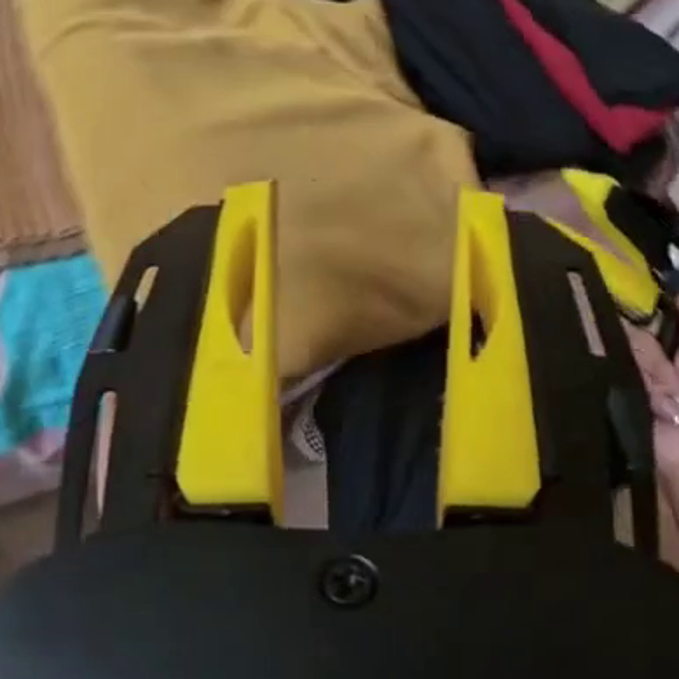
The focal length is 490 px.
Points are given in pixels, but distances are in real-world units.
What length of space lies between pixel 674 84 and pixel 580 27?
14.0 cm

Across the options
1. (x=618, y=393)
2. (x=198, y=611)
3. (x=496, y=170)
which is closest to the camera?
(x=198, y=611)

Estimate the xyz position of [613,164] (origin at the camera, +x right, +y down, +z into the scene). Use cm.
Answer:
(33.3, -19.4, 50.8)

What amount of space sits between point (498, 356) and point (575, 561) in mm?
37

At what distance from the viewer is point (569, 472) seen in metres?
0.07

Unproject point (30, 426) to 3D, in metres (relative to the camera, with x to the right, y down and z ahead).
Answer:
(-0.151, 0.051, 0.222)

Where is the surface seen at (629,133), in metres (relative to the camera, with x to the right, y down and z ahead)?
(0.344, -0.224, 0.479)

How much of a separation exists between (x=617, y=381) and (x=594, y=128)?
499 millimetres

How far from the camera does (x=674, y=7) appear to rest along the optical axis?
142.0cm

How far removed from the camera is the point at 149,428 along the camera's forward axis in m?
0.08

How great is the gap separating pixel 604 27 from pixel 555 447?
2.054 feet

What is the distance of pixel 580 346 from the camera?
8.3cm

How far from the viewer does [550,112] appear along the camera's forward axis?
0.41 meters

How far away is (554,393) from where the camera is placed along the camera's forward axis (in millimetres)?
78

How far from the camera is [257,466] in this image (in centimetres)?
7.2

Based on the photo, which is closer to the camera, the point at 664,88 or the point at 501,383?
the point at 501,383

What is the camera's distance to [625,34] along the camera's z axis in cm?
46.6

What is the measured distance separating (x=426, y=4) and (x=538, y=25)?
0.21m

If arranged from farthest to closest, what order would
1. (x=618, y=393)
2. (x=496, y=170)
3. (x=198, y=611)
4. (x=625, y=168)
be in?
(x=625, y=168) → (x=496, y=170) → (x=618, y=393) → (x=198, y=611)

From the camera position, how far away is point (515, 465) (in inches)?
2.80

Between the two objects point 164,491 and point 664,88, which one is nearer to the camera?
point 164,491

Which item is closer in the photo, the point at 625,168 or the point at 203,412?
the point at 203,412
